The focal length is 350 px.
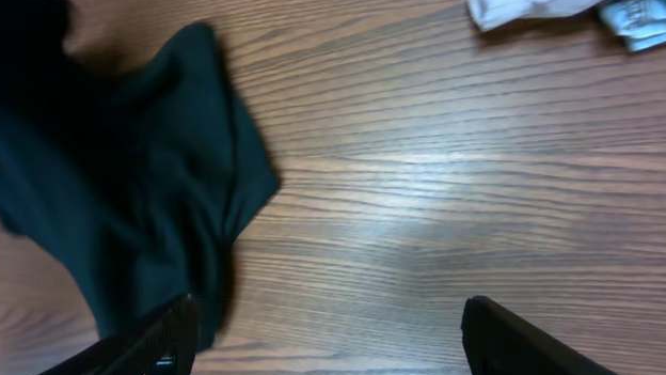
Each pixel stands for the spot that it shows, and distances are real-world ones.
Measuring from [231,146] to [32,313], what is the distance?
0.315 metres

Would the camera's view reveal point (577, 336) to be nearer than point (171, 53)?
Yes

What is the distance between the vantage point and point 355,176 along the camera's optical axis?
29.0 cm

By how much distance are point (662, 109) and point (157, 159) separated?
40.3 centimetres

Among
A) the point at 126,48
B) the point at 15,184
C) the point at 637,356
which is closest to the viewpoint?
the point at 637,356

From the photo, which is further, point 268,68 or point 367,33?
point 268,68

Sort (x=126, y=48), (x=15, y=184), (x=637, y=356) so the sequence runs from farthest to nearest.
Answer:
(x=126, y=48) > (x=15, y=184) > (x=637, y=356)

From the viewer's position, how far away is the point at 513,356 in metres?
0.070

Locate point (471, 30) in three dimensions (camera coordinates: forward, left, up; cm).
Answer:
(27.0, -10.8, 12.3)

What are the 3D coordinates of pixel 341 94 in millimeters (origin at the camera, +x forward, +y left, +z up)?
(297, -7, 80)

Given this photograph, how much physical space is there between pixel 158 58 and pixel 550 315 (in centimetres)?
38.6

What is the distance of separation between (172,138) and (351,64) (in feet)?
0.592

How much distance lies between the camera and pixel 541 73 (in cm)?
25.5

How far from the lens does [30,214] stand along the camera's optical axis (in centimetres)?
30.2

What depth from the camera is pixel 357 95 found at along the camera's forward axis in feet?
0.962

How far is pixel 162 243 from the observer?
0.315m

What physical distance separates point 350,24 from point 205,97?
144mm

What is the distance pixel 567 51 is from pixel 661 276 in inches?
6.51

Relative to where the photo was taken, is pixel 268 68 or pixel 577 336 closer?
pixel 577 336

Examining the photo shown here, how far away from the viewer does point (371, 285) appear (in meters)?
0.282

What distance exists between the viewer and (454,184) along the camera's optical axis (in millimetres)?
268

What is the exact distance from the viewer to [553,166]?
0.820 feet

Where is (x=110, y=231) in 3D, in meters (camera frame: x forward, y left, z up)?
(0.309, 0.201, -0.040)
